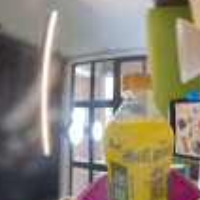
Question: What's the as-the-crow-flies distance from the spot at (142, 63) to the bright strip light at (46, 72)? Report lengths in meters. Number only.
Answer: 2.35

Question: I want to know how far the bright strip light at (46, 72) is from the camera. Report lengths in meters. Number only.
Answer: 1.31

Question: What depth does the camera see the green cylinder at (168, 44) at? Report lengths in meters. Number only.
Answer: 1.20

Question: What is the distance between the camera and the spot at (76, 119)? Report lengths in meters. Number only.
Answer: 3.70

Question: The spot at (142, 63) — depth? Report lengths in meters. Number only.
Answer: 3.20

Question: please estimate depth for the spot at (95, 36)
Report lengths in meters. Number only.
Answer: 2.61

